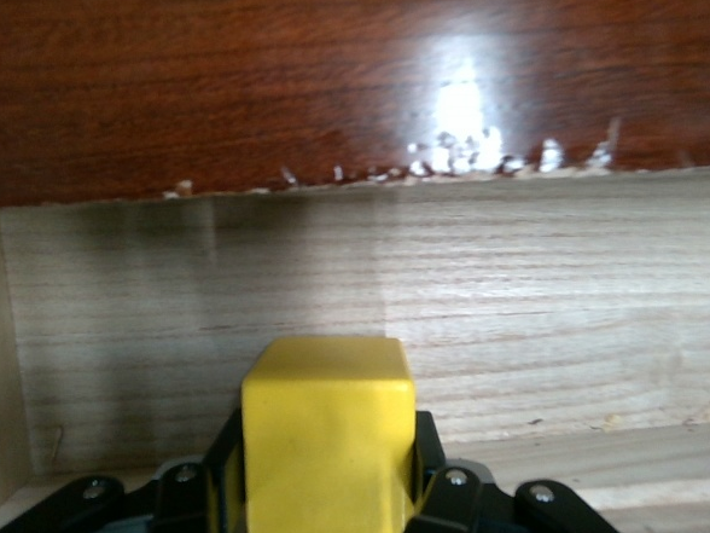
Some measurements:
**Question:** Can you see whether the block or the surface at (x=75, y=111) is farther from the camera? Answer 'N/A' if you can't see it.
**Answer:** the block

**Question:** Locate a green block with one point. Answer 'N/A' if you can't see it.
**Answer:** N/A

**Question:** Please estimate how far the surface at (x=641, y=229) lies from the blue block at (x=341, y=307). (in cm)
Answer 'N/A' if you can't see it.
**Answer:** N/A

